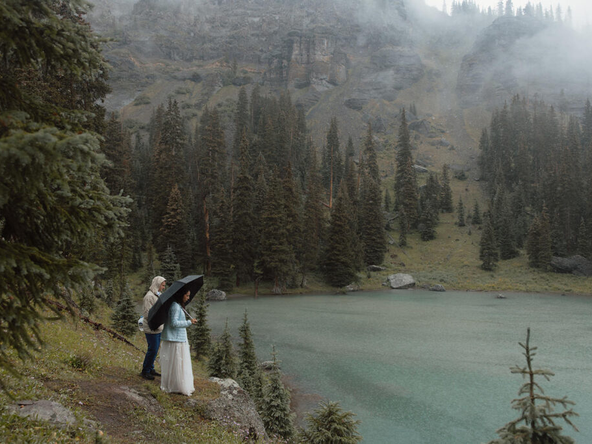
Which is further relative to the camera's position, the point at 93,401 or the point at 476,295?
the point at 476,295

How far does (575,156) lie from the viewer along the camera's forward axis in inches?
2904

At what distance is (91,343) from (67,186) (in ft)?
31.1

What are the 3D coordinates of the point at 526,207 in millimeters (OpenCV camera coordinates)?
(48964, -3175, 79655)

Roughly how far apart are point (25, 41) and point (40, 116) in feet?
2.45

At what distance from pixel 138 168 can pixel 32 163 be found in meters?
79.5

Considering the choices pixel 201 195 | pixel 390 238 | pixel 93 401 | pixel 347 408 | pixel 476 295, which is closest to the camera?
pixel 93 401

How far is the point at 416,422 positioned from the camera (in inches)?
556

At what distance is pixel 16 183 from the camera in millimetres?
3089

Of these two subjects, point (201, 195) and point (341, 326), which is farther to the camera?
point (201, 195)

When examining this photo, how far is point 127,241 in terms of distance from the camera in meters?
38.3

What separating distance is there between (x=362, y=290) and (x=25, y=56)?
51.9 m

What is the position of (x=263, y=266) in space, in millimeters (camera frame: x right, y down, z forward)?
(-4397, 6046, 49964)

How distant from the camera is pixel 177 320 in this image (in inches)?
325

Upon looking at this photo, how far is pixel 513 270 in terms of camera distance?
59.1 meters

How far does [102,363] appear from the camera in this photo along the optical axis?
30.9ft

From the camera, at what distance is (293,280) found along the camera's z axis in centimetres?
5247

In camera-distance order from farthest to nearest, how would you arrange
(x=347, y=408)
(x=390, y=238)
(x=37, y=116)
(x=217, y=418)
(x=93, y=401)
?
(x=390, y=238) → (x=347, y=408) → (x=217, y=418) → (x=93, y=401) → (x=37, y=116)

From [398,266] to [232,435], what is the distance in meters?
58.2

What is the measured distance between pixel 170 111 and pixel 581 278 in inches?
2584

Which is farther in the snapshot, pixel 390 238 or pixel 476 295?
pixel 390 238

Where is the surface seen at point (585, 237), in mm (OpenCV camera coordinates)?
(45978, 2481, 59820)

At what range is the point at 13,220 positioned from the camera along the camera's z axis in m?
3.64
